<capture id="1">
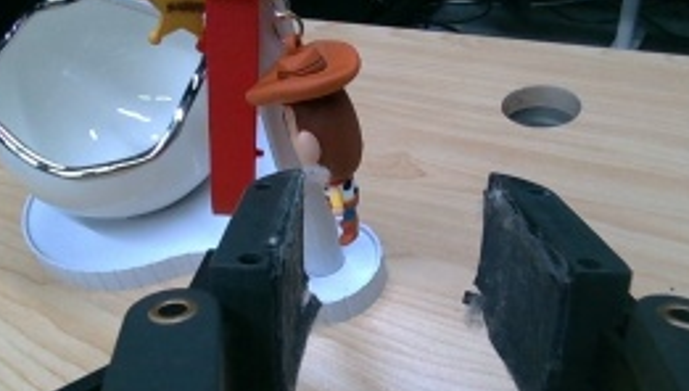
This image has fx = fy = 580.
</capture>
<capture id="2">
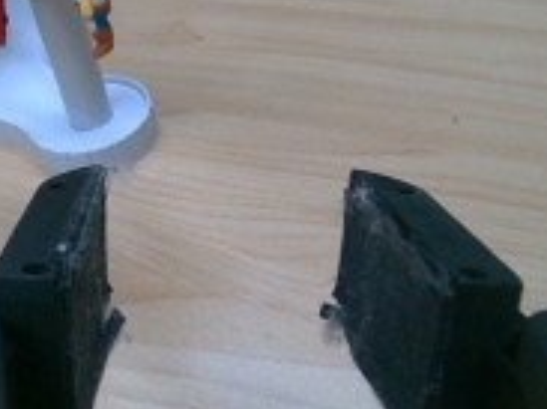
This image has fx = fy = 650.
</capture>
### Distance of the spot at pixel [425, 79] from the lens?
Around 31.3 cm

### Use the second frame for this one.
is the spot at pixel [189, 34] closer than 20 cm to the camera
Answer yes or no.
No

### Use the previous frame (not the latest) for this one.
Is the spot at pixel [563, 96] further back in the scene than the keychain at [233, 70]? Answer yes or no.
Yes

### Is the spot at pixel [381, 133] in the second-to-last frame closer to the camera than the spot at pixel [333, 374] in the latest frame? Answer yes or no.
No

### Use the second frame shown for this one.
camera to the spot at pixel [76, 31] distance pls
Around 25.0 cm

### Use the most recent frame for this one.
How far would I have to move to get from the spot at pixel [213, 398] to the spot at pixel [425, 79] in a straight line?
Around 18.4 cm

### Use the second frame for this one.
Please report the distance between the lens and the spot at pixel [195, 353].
Around 21.4 cm

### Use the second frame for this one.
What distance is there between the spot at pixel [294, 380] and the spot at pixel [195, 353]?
Around 3.3 cm

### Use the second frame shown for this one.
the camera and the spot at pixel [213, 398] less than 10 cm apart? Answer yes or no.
No

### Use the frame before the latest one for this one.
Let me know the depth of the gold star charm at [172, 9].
Around 18.0 cm

